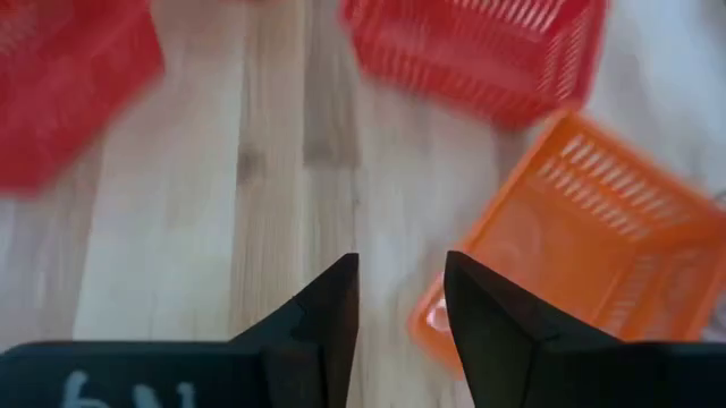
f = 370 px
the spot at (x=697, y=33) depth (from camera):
11.9 in
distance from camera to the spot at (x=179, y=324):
8.5 in
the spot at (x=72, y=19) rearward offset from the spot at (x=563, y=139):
1.8 in
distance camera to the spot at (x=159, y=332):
8.4 in
